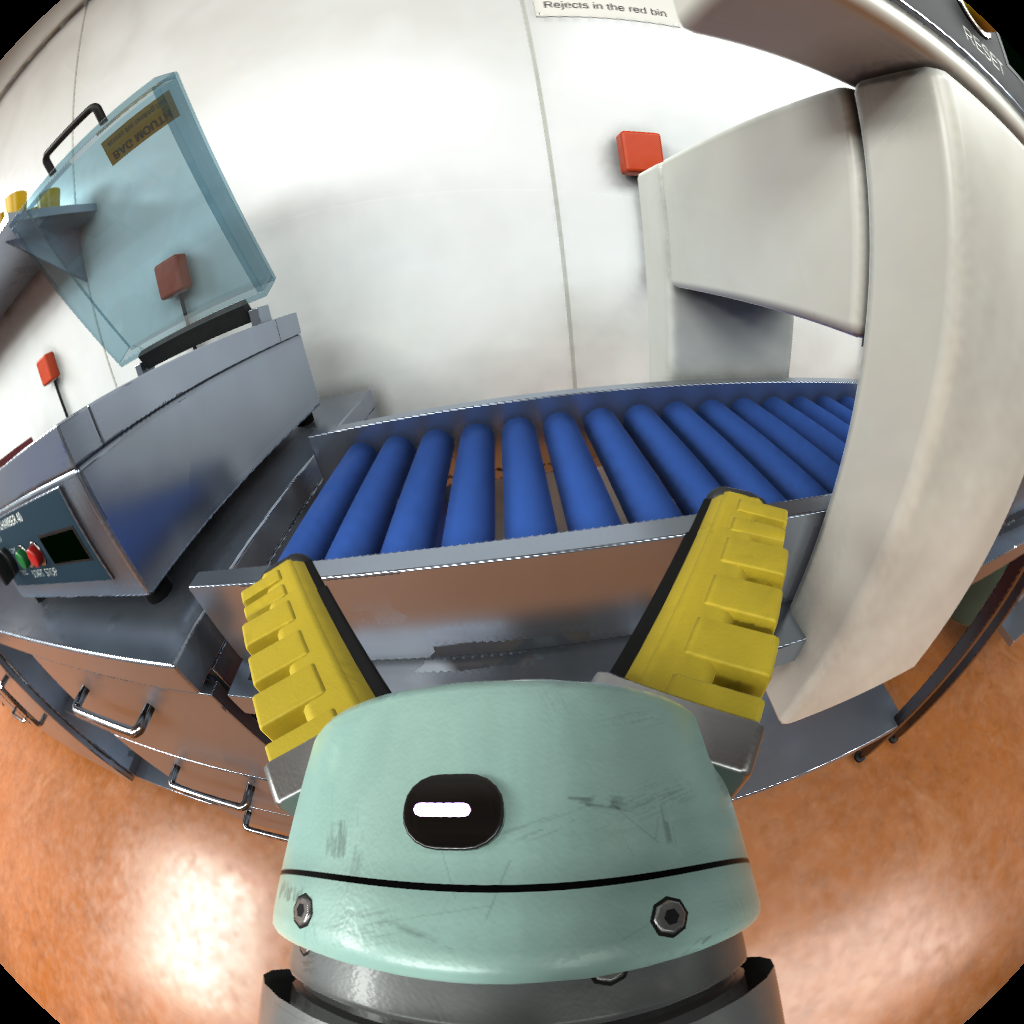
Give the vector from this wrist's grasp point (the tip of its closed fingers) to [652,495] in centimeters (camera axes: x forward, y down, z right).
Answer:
(19.1, -2.8, 11.1)

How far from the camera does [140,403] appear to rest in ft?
0.89

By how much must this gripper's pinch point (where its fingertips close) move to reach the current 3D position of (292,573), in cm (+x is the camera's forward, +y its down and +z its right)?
(-1.6, 0.1, -5.9)

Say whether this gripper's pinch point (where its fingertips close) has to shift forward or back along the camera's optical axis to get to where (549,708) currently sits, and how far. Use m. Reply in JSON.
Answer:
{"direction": "back", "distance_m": 0.077}

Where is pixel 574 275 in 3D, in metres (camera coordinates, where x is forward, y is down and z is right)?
(0.701, -0.458, 0.121)

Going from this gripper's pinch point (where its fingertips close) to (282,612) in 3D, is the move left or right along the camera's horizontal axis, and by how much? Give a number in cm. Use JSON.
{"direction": "left", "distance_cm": 5.4}

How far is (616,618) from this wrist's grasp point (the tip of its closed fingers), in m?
0.18

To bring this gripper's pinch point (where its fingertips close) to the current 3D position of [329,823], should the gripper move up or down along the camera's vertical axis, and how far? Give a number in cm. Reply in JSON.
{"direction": "down", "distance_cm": 1.8}

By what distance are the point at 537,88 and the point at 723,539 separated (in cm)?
88.6

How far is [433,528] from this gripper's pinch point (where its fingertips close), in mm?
229

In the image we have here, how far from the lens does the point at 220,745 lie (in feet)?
1.11

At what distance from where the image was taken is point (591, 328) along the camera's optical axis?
2.501 ft

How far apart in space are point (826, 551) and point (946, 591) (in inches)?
5.67

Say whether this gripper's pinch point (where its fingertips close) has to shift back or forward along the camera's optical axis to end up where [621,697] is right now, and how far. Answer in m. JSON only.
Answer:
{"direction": "back", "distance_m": 0.074}

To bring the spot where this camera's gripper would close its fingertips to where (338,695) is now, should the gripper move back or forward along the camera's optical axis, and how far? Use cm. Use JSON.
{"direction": "back", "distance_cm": 5.2}

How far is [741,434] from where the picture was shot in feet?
1.27

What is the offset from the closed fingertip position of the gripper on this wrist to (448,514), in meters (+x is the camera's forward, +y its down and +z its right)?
(0.218, -0.014, -0.051)

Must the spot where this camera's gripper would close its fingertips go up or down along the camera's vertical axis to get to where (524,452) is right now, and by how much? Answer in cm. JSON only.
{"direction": "up", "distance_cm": 7.3}

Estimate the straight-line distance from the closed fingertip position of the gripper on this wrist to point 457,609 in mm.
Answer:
155

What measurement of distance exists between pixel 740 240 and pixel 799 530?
232 millimetres
